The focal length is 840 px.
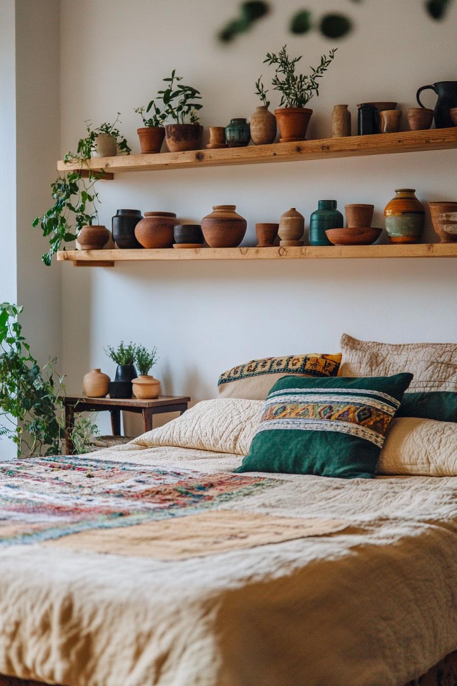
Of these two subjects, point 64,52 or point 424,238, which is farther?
point 64,52

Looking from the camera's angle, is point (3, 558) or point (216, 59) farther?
point (216, 59)

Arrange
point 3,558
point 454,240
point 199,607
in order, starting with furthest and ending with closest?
point 454,240 → point 3,558 → point 199,607

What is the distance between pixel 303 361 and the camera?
3271 mm

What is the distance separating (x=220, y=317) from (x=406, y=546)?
2151 mm

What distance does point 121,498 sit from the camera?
225cm

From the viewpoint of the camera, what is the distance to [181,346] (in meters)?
3.99

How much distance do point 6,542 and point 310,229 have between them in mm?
2068

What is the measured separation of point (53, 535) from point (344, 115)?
219cm

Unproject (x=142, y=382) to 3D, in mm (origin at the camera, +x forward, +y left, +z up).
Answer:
(3811, 392, -179)

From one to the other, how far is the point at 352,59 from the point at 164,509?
2.18 m

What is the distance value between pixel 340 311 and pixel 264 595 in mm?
2198

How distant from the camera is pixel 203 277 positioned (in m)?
3.91

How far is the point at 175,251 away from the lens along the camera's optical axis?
3742 mm

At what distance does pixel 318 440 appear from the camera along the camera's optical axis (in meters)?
2.66

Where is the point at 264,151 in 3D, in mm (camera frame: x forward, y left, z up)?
(3479, -149, 793)

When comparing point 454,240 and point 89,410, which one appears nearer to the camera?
point 454,240

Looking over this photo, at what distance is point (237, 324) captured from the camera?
3818mm

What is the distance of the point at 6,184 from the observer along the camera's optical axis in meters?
4.20

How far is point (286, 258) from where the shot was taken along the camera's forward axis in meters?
3.44

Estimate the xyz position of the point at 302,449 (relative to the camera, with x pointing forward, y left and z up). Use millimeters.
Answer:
(2664, -234, -339)

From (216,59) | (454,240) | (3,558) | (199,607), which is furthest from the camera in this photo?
(216,59)

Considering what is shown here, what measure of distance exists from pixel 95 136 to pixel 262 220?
3.08 feet
